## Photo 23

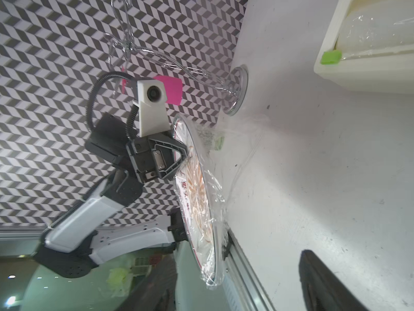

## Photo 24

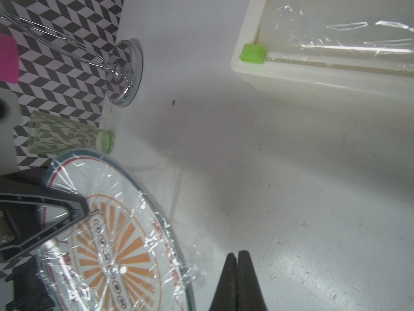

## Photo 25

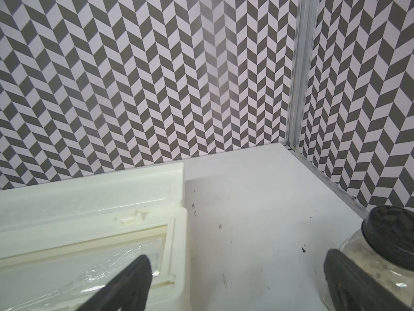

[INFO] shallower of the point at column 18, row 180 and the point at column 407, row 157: point at column 407, row 157
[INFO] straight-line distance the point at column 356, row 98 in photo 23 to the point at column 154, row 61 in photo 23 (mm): 547
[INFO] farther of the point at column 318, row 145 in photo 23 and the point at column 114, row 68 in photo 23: point at column 114, row 68 in photo 23
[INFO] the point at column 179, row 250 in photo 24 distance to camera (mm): 118
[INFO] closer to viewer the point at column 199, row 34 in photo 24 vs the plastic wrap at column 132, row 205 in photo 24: plastic wrap at column 132, row 205 in photo 24
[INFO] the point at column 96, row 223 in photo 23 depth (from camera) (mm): 397
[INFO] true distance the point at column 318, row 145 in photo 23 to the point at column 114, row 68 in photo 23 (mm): 576
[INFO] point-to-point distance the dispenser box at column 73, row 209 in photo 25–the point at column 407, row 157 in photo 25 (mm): 531
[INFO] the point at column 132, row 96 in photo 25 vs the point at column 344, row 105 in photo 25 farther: point at column 132, row 96 in photo 25
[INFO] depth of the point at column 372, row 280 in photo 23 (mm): 175
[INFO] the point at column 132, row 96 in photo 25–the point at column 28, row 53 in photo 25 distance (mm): 187
